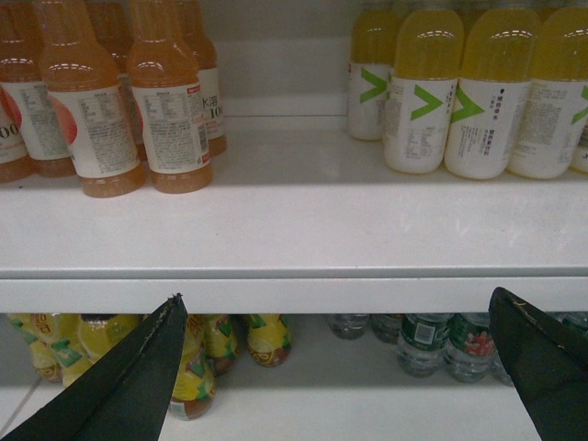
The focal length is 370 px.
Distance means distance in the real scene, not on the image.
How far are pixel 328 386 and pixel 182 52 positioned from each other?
456mm

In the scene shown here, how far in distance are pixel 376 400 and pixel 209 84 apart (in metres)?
0.47

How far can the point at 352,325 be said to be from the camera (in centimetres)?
58.5

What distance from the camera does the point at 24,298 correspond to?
0.936 feet

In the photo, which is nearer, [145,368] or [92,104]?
[145,368]

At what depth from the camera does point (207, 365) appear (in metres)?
0.47

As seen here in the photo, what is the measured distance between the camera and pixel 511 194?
0.38 m

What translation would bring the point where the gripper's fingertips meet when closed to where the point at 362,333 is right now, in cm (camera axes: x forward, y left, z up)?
(50.1, -9.1, -14.6)

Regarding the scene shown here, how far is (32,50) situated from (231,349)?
0.42 metres

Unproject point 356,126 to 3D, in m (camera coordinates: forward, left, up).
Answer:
(0.508, -0.076, 0.142)

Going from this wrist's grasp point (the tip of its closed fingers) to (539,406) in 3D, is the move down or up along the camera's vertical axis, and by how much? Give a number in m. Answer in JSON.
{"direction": "down", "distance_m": 0.018}

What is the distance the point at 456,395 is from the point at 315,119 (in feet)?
1.47

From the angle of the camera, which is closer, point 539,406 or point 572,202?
point 539,406

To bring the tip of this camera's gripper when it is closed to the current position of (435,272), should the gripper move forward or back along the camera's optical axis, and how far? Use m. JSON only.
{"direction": "forward", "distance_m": 0.177}

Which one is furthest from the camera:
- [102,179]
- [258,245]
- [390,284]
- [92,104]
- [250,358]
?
[250,358]

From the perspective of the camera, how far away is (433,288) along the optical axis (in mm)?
277

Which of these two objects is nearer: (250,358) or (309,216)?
(309,216)

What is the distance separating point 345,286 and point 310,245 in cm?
4.7

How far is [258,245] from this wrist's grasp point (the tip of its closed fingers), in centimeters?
20.9

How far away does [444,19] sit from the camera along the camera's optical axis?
345 mm

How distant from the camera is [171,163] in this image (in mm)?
367

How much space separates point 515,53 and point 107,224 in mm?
403

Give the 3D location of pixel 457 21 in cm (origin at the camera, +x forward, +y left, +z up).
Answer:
(34.7, -14.8, 19.7)

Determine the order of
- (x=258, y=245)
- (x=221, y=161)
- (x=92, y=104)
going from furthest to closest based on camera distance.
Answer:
(x=221, y=161) → (x=92, y=104) → (x=258, y=245)

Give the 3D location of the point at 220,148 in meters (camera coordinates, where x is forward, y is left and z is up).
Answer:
(0.482, 0.106, 0.106)

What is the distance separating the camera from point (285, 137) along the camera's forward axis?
21.32 inches

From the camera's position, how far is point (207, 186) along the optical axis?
1.312 ft
